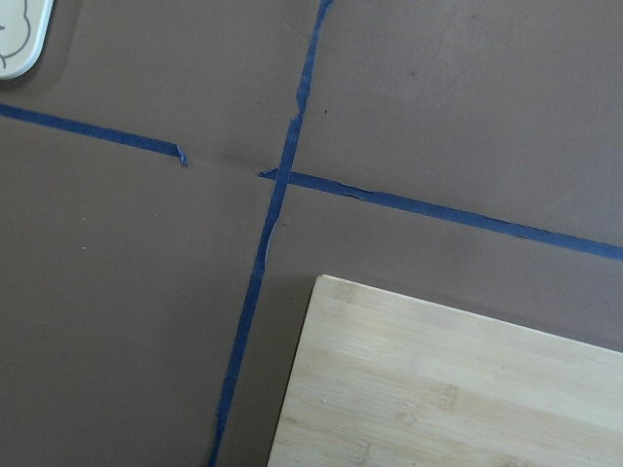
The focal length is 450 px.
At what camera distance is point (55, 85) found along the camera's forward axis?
376mm

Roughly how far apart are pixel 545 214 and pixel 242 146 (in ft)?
0.798

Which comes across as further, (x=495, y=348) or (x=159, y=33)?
(x=159, y=33)

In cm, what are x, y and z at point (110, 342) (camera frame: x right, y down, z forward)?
(-16.3, 9.0, 36.3)

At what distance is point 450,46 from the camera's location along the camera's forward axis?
358 mm

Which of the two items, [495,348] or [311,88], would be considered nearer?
[495,348]

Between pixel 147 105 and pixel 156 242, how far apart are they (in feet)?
0.372

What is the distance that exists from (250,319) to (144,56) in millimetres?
233

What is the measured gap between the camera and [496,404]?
33.0 centimetres

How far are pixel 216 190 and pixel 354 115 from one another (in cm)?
12.6

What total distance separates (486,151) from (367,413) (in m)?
0.220

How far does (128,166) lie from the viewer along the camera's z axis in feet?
1.211

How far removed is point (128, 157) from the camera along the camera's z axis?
1.212 feet

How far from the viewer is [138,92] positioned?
0.371 metres

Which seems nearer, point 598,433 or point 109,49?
point 598,433

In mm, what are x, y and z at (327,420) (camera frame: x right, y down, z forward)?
(11, 141, 335)

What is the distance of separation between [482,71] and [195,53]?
0.761ft

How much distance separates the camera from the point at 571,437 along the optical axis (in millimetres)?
326

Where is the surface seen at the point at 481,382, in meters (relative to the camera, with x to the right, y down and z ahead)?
(0.124, 0.111, 0.332)

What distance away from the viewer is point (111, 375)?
0.362 metres

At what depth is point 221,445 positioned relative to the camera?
1.159 feet
